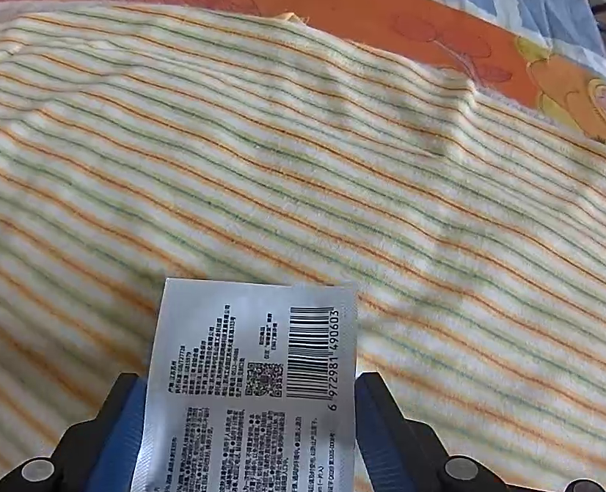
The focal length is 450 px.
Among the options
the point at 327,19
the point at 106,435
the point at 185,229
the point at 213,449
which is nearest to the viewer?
the point at 106,435

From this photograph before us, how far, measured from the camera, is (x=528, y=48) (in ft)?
0.862

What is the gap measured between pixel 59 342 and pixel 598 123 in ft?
1.000

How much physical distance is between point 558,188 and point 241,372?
0.508ft

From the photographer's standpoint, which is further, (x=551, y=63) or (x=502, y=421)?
(x=551, y=63)

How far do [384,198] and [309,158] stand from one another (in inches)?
1.28

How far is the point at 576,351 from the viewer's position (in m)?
0.140

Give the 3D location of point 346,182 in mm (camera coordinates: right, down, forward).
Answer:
(16, -24, 167)

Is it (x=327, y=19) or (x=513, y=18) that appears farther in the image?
(x=513, y=18)

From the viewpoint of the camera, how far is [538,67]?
25.1cm

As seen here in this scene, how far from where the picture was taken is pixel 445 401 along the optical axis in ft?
0.423

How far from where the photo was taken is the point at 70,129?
0.562ft

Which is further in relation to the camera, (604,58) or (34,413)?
(604,58)

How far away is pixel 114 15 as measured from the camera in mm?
211

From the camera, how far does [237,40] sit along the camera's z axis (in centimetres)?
20.1

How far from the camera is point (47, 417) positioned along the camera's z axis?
11.4cm

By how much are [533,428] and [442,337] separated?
0.147 feet

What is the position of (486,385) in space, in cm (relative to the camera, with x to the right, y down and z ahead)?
(6.0, 4.4, 13.3)

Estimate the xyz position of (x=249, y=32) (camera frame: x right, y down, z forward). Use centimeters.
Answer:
(-2.4, -10.5, 20.3)

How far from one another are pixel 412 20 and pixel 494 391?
0.226m

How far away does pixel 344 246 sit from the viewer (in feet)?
0.503

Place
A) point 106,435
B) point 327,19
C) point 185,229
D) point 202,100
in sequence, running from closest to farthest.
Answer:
point 106,435 → point 185,229 → point 202,100 → point 327,19

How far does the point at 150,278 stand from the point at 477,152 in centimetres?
14.1
